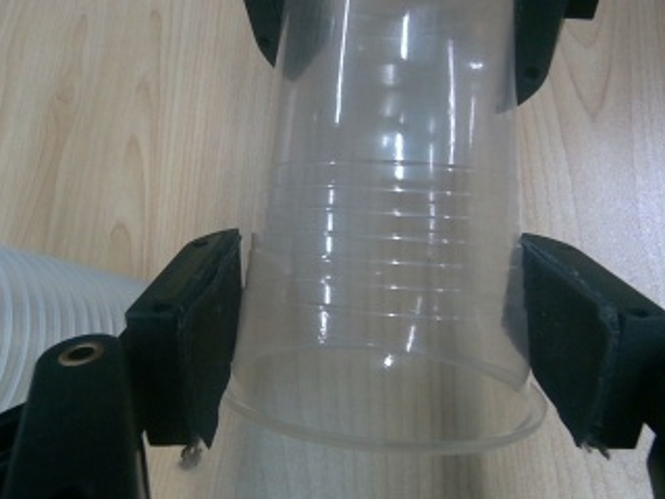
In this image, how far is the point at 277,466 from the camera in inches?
6.96

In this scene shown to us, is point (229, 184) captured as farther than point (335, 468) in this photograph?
Yes

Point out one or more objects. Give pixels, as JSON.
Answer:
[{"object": "clear plastic cup", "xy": [393, 258]}]

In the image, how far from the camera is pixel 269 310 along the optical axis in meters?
0.085

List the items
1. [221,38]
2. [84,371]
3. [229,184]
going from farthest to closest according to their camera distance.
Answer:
1. [221,38]
2. [229,184]
3. [84,371]

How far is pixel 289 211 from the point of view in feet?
0.275

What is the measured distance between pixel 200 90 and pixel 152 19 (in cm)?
6.9

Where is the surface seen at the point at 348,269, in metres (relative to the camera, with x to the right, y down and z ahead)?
(0.003, 0.003, 0.078)

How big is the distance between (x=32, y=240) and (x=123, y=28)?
13.9 centimetres

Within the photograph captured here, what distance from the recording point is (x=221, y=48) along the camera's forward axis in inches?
9.60

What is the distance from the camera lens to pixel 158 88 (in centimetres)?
25.2

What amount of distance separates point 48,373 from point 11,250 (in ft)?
0.336

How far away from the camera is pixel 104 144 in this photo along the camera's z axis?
25.5 cm

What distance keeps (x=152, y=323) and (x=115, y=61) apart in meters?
0.258

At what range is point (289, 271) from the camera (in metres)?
0.082

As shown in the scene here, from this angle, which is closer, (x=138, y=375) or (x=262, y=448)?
(x=138, y=375)

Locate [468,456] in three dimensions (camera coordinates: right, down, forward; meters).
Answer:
(0.047, 0.072, 0.156)

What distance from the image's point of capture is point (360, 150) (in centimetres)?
7.9
